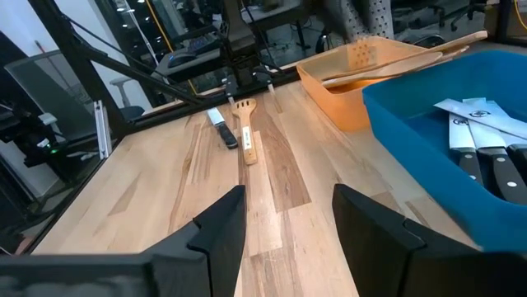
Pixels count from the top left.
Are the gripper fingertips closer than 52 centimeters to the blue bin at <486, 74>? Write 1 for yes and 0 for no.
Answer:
1
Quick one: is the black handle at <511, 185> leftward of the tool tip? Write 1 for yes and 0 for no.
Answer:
0
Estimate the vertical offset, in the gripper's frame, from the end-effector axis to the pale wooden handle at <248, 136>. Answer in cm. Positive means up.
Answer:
-9.5
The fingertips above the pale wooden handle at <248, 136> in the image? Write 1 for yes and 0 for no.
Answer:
0
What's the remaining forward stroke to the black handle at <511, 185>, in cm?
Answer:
11.1
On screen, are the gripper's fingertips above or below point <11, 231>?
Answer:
above
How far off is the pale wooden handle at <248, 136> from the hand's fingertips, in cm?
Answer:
38.1
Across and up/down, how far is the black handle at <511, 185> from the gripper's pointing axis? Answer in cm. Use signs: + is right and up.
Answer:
[20.2, -5.7]
